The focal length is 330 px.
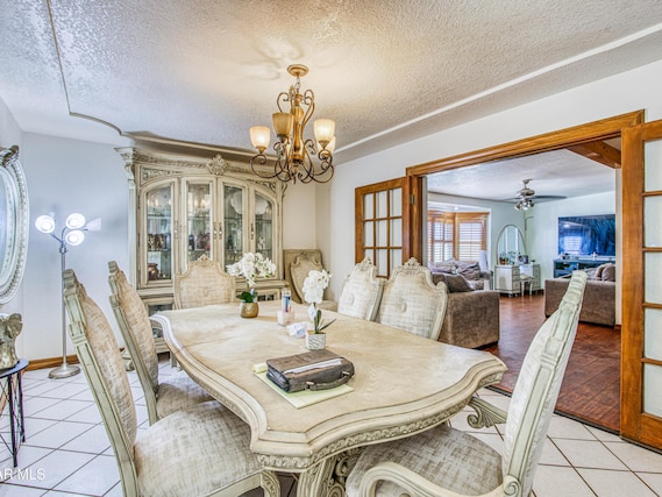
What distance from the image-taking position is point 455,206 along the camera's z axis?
8099 mm

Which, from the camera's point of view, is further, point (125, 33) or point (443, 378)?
point (125, 33)

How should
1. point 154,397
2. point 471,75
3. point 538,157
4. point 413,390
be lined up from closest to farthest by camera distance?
point 413,390
point 154,397
point 471,75
point 538,157

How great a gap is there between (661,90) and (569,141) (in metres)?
0.51

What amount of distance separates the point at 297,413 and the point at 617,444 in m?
2.28

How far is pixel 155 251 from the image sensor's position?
12.1ft

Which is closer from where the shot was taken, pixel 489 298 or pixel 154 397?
pixel 154 397

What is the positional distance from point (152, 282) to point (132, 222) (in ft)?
2.16

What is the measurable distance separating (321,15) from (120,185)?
321cm

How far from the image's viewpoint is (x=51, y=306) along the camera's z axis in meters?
3.53

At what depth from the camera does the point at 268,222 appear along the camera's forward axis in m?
4.40

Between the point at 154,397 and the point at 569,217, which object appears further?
the point at 569,217

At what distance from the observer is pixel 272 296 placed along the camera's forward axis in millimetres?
4306

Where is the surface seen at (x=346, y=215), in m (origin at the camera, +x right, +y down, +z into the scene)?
(0.21, -0.44, 4.52)

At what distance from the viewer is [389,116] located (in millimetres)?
2943

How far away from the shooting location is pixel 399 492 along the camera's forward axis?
3.46 feet

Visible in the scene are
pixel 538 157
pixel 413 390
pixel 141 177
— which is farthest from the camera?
pixel 538 157

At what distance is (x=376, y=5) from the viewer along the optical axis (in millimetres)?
1555

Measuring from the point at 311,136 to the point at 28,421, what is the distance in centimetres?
322

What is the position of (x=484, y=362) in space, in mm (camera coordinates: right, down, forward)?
(661, 490, 1427)

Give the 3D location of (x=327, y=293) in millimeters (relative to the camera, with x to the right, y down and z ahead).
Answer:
(-46, 654, 4822)

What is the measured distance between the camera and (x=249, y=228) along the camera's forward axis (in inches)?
164

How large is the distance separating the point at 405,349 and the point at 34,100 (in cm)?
332
